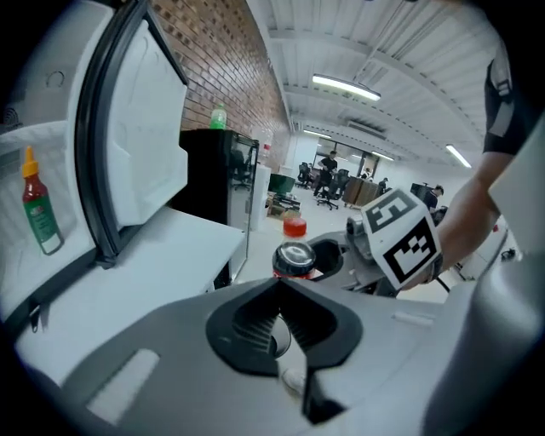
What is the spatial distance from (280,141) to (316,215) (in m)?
2.43

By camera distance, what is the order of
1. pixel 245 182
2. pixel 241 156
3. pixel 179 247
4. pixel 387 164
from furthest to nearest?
1. pixel 387 164
2. pixel 245 182
3. pixel 241 156
4. pixel 179 247

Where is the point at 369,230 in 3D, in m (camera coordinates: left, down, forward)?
(-0.095, 0.016, 0.115)

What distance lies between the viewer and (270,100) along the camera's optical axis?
1.74 metres

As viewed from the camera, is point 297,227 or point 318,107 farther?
point 318,107

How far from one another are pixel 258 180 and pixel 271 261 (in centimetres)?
92.0

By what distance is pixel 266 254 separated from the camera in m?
1.35

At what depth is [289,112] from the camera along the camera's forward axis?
3.56 m

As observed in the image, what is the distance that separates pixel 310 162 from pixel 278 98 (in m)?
2.93

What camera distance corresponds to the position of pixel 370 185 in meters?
3.46

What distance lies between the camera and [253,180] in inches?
34.23

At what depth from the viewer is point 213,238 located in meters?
0.30

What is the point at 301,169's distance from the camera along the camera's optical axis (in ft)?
15.83

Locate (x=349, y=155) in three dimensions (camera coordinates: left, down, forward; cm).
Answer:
(-286.3, -233.1, 437.4)

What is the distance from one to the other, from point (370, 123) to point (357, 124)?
0.42m

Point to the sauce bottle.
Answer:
(37,209)

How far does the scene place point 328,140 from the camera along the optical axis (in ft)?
14.18

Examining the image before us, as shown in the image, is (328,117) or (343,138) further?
(343,138)
